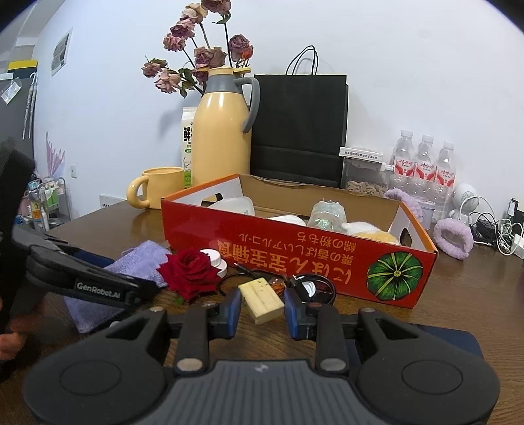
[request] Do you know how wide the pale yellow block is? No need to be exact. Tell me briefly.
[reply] About 2 centimetres.
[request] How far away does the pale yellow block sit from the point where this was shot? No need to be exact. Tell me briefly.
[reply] Somewhere near 15 centimetres.
